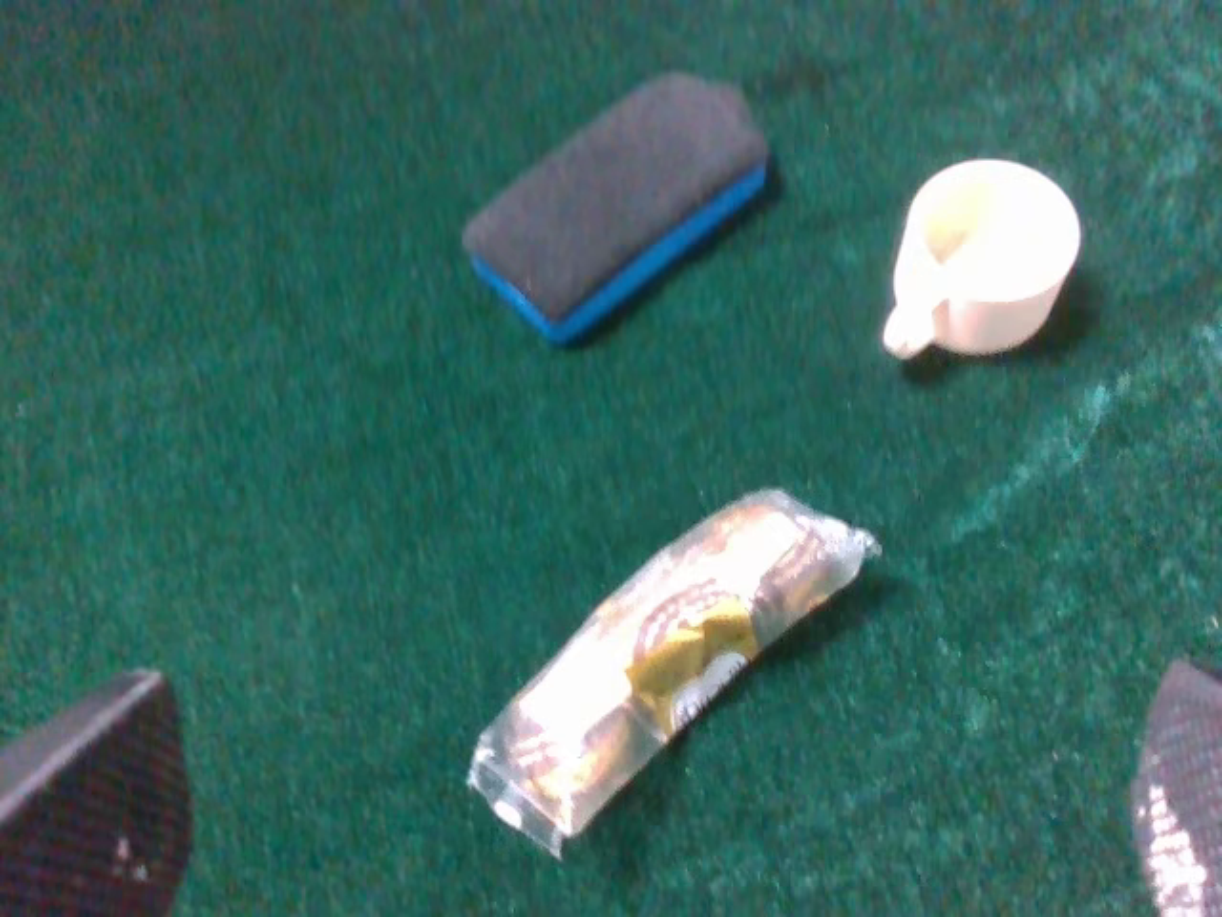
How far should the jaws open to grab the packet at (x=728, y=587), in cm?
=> 4.3 cm
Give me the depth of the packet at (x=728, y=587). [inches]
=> It's roughly 13.4 in from the lens.
